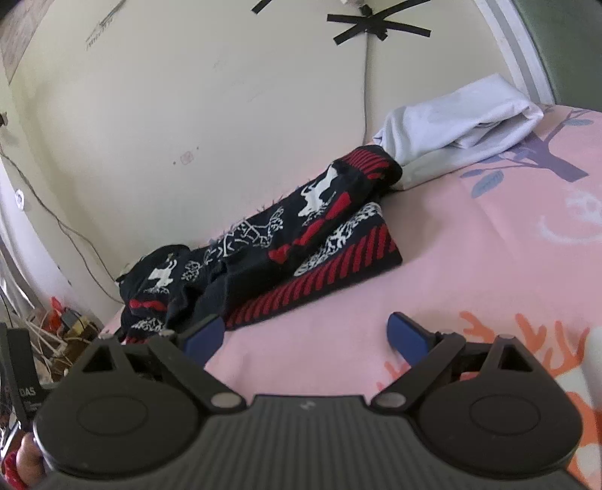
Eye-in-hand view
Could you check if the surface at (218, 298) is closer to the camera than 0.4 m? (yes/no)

yes

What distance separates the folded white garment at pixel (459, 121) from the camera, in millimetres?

Maybe 256 mm.

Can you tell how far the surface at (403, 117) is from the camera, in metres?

Roughly 0.362 m.

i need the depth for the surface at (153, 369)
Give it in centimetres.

The surface at (153, 369) sits about 7.4 cm away.

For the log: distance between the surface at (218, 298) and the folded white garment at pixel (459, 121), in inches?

About 12.4 in apart.

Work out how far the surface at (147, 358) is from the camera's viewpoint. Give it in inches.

Around 2.9 in.

